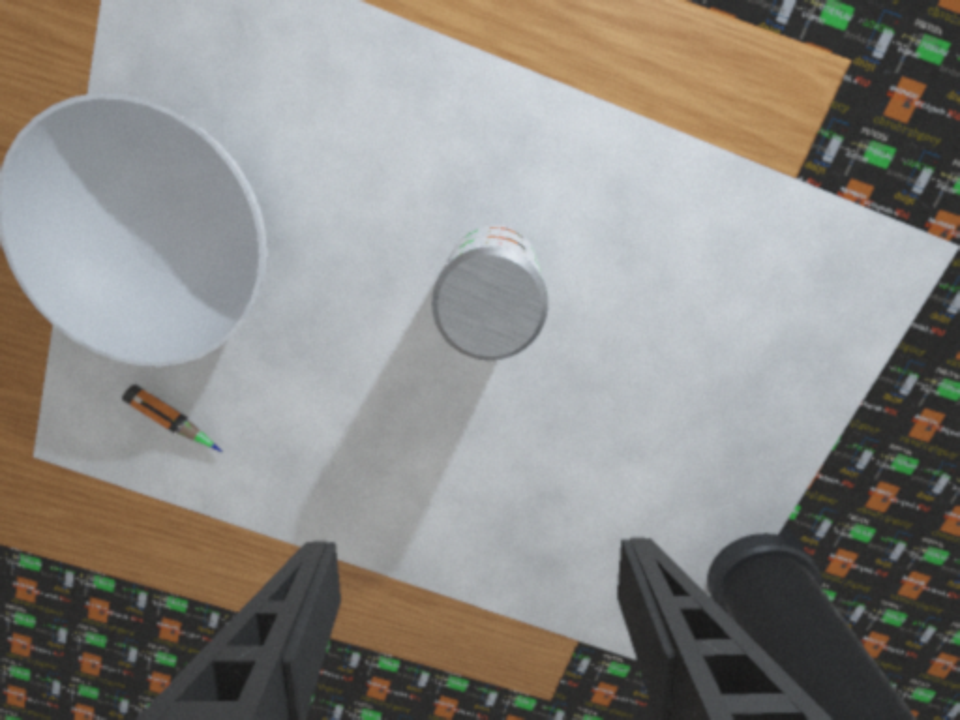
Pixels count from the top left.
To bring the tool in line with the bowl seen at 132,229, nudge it left.
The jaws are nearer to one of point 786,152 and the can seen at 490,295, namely the can seen at 490,295.
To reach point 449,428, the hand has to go left.
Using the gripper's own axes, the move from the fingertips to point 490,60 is 1.0 cm right, 15.4 cm up and 33.4 cm forward.
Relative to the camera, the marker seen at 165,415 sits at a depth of 48.9 cm.
